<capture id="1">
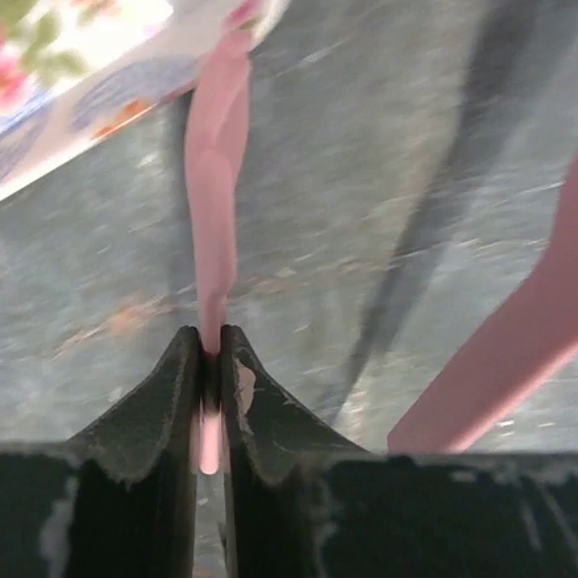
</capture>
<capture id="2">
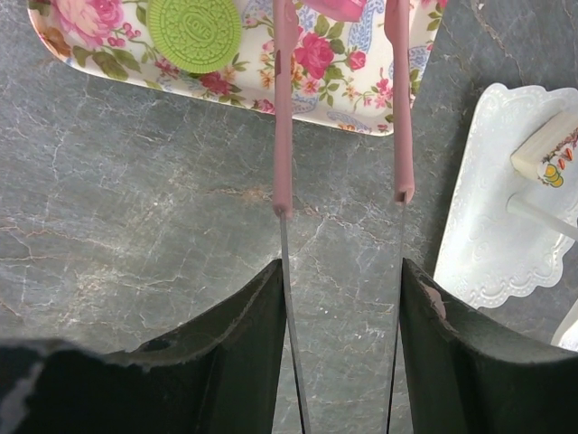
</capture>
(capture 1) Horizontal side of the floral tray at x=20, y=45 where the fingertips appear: right
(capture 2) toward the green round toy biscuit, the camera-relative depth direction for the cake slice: closer
